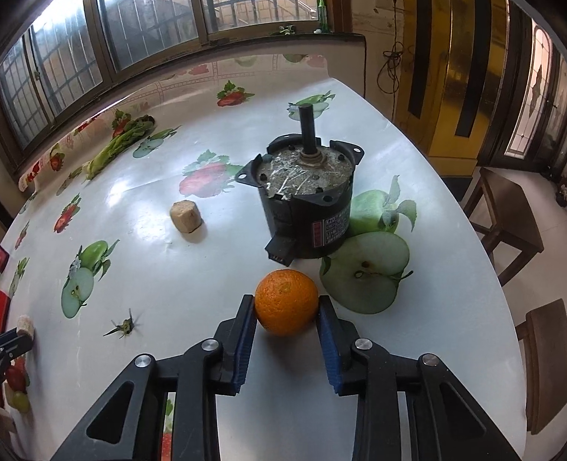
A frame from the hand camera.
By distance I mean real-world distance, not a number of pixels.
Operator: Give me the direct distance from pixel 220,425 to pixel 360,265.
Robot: Approximately 13 centimetres.
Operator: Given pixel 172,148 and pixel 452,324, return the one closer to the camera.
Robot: Pixel 452,324.
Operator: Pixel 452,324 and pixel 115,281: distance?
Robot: Approximately 25 centimetres.
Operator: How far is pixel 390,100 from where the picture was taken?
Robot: Approximately 103 centimetres.
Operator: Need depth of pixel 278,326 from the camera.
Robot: Approximately 10 centimetres.
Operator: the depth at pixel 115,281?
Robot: Approximately 16 centimetres.
